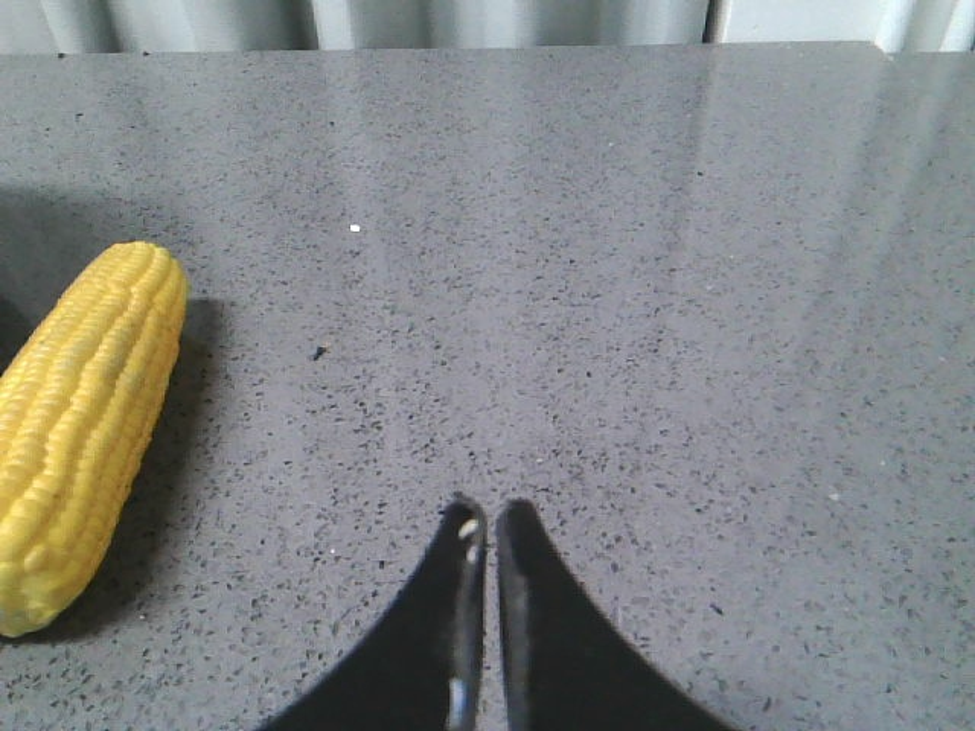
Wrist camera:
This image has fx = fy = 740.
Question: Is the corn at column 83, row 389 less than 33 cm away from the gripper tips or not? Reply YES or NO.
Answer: YES

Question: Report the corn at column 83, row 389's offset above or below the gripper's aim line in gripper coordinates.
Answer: down 2.5 cm

